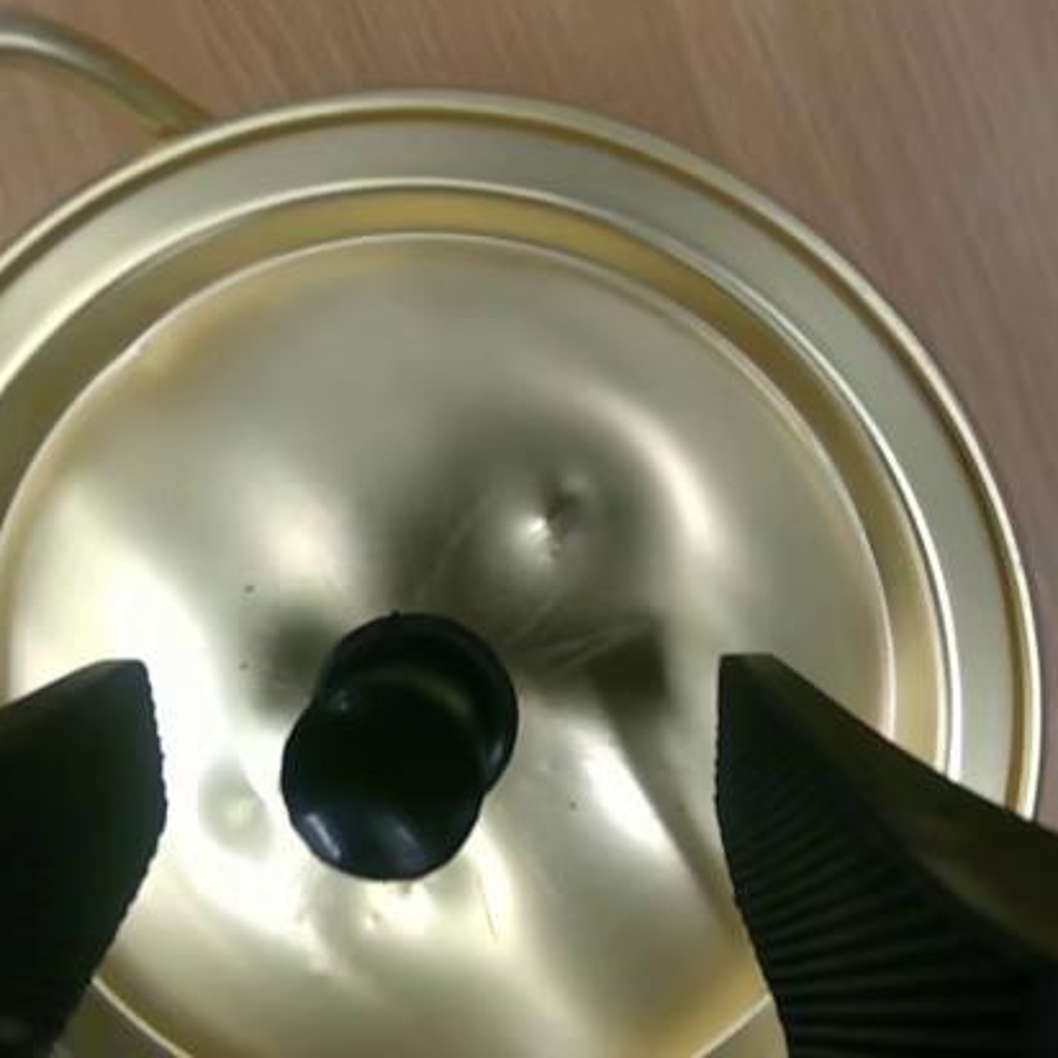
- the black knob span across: 2.4 centimetres
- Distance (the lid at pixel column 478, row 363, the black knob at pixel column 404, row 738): 5.6 centimetres
